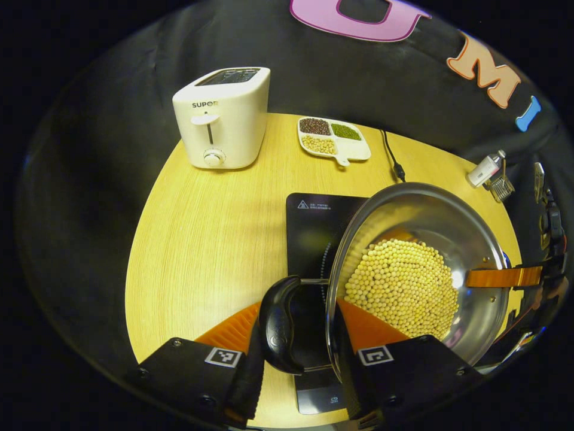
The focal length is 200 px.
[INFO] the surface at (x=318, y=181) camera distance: 32.4 centimetres
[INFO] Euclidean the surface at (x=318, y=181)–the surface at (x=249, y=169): 12.5 centimetres
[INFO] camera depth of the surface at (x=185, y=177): 30.3 centimetres
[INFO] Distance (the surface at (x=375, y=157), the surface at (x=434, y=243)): 27.0 centimetres
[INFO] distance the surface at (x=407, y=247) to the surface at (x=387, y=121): 43.2 centimetres
